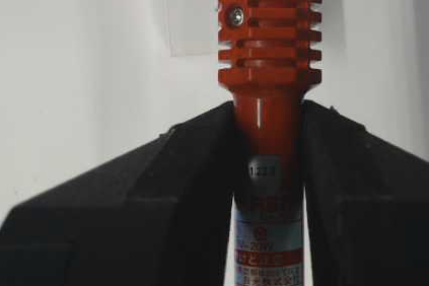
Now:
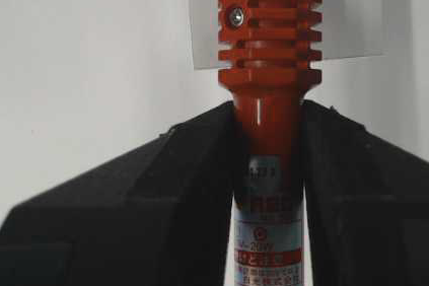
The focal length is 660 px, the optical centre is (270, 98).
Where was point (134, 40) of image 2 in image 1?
[125, 41]
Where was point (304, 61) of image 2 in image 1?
on the gripper
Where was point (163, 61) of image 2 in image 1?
[148, 58]
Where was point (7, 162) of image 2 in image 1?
[19, 143]
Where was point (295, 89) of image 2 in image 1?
on the gripper
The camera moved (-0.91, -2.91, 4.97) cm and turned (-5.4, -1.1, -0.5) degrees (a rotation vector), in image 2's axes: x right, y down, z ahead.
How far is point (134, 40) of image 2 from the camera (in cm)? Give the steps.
Match in image 1: (125, 41)
Lens distortion: small
Corrected for the turn = (125, 41) rotated by (5.4, 1.1, 0.5) degrees = (137, -23)
Parallax in y = -23 - 40 = -63 px
Pixels from centre = -23 - 98 = -121 px
Depth = (focal length × move down - pixels from centre × move ahead) / parallax = (660 × (-2.91) - (-121) × 4.97) / (-63) = (-1920.6 - (-601.37)) / (-63) = -1319.23 / (-63) = 20.9 cm
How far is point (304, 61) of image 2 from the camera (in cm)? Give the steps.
Match in image 1: it moves with the camera, so can't triangulate
Estimated depth ≈ 15.0 cm
